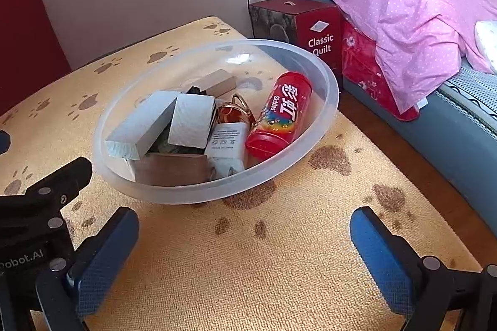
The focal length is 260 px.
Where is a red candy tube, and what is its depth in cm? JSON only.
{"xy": [278, 125], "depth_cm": 18.1}
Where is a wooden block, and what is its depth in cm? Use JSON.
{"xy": [135, 134], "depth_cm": 17.5}
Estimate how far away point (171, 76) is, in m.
0.317
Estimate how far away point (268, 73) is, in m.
0.297
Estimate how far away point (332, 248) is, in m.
0.135
